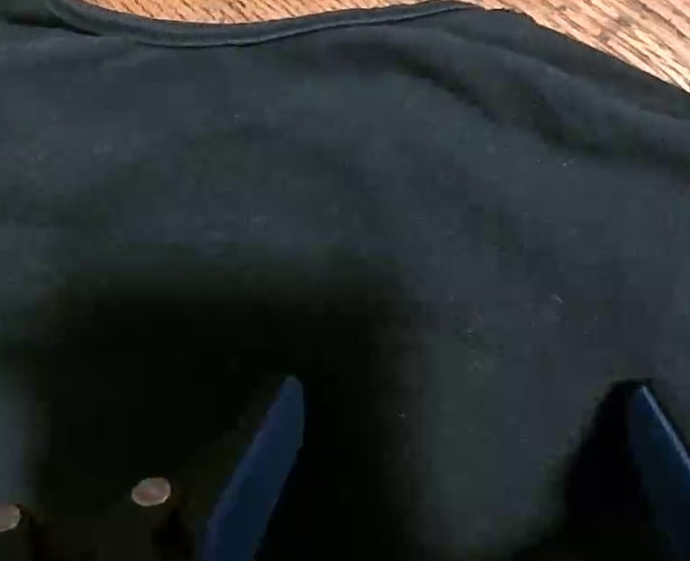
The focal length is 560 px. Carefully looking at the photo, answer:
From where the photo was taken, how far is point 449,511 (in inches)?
4.57

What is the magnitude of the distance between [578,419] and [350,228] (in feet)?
0.230

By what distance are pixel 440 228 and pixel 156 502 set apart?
8.7cm

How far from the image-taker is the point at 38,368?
14.8 cm

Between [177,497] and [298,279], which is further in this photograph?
[298,279]

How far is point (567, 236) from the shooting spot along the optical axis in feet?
0.403

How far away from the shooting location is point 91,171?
15.7 cm

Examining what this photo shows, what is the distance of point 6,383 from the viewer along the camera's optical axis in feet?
0.489

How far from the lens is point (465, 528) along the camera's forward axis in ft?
0.376

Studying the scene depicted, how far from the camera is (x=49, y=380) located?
0.480 feet

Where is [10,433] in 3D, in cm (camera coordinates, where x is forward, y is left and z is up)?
(14.5, 10.5, -4.8)

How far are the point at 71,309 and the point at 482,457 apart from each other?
0.388ft

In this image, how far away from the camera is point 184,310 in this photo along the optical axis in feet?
0.463

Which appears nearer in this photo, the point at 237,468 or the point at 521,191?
the point at 237,468

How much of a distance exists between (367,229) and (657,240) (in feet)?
0.230

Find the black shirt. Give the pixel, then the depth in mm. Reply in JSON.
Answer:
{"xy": [419, 194], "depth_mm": 133}

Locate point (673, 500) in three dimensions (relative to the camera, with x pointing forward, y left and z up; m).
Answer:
(0.081, -0.056, -0.041)
